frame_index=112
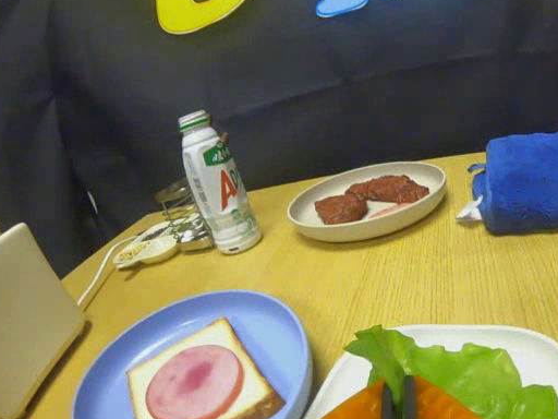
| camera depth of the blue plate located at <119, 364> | 26.8 centimetres |
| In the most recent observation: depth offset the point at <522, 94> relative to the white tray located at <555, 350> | 41.9 centimetres |
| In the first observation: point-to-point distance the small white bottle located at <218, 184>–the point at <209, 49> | 52.5 centimetres |
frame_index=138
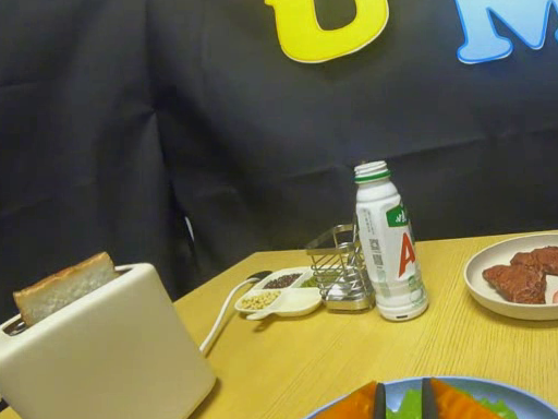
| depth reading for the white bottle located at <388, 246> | 36.6 centimetres |
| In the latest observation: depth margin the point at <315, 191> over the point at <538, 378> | 64.1 centimetres |
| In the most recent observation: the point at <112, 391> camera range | 23.3 centimetres |
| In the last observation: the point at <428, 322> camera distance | 35.3 centimetres |
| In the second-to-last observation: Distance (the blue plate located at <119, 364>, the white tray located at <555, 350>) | 32.7 centimetres |
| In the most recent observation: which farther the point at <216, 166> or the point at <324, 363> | The point at <216, 166> |
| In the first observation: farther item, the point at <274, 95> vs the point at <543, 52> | The point at <274, 95> |
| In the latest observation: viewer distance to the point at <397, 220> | 36.3 centimetres |
